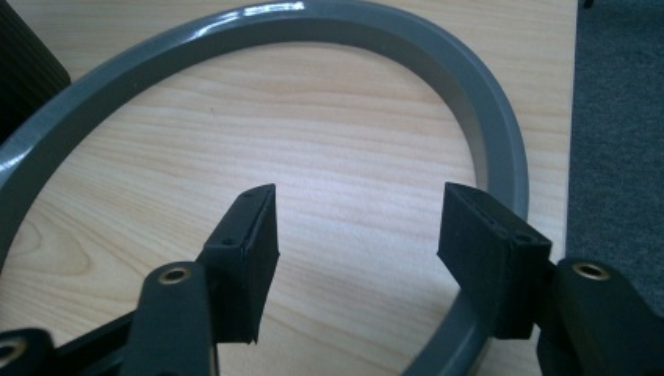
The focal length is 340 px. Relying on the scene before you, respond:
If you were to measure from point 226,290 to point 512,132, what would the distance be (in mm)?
118

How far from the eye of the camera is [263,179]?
0.162 metres

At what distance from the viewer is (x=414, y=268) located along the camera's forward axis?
0.124 metres

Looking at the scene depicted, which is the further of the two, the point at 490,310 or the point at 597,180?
the point at 597,180

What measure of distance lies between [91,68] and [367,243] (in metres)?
0.259

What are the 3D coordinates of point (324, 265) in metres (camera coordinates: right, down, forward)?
(-0.002, 0.030, 0.132)

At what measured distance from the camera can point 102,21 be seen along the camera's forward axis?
0.990ft

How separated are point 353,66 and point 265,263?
14.7 centimetres

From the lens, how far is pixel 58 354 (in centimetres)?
5.8

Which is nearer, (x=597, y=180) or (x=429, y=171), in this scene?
(x=429, y=171)

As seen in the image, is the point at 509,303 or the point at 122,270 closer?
the point at 509,303

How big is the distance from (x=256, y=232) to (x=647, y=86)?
4.260ft

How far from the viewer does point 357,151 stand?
16.1 centimetres

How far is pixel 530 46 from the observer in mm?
181

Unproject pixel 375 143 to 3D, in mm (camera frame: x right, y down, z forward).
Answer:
(21, -22, 162)

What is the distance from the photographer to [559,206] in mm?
127

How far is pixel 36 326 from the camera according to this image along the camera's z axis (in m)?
0.139

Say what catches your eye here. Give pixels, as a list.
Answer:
- grey plastic ring (313, 30)
